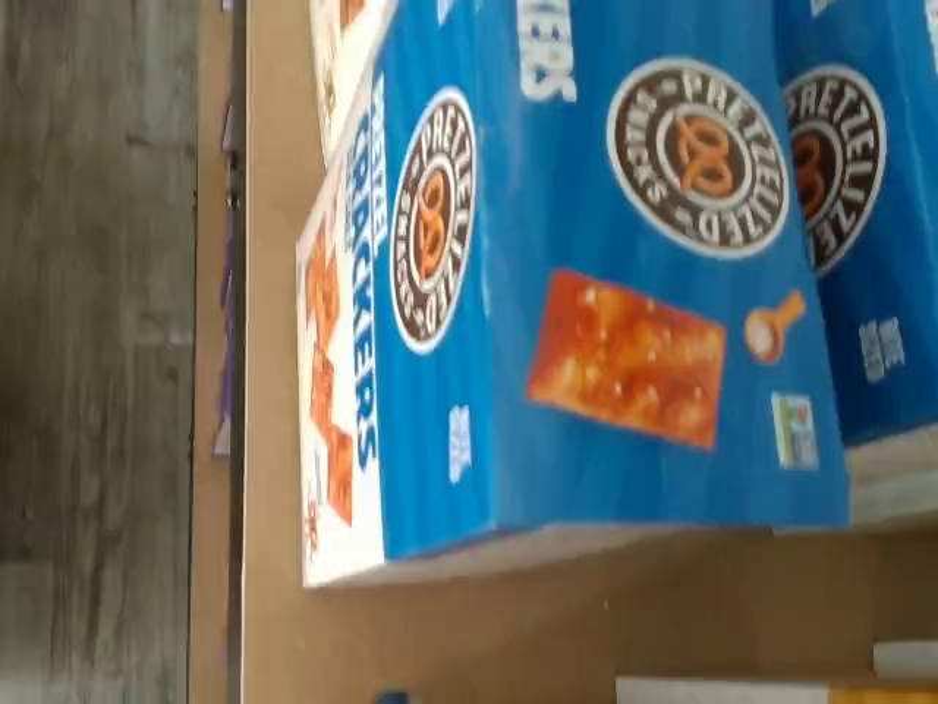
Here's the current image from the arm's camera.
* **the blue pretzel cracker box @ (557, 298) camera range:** 15.1 cm
